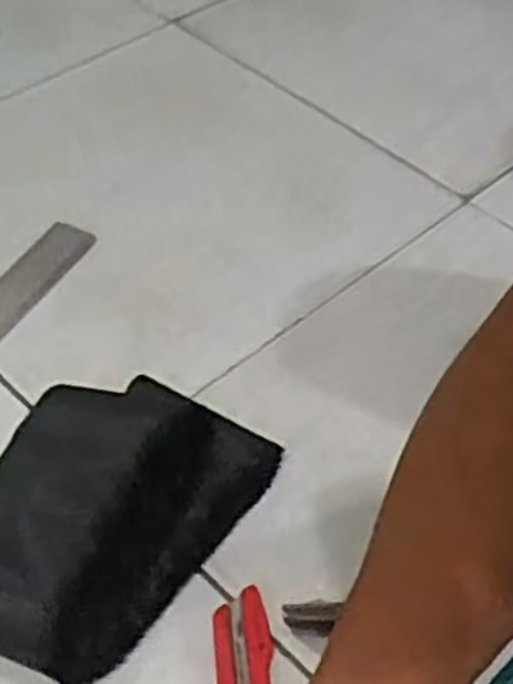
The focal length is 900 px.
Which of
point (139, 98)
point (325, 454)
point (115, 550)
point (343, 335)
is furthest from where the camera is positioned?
point (139, 98)

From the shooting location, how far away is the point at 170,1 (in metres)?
0.958

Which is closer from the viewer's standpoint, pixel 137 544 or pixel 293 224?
pixel 137 544

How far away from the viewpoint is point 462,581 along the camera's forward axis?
13.48 inches

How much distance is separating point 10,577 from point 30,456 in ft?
0.276

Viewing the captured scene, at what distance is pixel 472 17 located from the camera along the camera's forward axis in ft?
3.192

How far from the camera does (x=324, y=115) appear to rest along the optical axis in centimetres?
85.0

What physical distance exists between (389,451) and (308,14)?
584mm

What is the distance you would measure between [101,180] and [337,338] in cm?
26.3

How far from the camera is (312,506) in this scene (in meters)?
0.574

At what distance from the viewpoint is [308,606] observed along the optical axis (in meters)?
0.523

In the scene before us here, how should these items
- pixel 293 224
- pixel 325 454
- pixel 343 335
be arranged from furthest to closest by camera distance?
pixel 293 224
pixel 343 335
pixel 325 454

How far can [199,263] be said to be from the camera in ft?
2.362

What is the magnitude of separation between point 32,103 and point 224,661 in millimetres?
646

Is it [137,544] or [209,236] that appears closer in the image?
[137,544]

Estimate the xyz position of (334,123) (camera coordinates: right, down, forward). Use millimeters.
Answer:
(74, -202, 840)

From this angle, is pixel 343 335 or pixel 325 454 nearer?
pixel 325 454

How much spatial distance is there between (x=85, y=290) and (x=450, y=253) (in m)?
0.294

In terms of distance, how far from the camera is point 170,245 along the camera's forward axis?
0.730 meters

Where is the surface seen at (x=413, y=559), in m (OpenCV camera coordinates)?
(0.064, 0.089, 0.357)

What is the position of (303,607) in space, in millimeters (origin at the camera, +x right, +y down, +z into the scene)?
(28, 158, 523)

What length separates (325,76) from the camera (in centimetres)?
93.8

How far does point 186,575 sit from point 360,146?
45.0cm
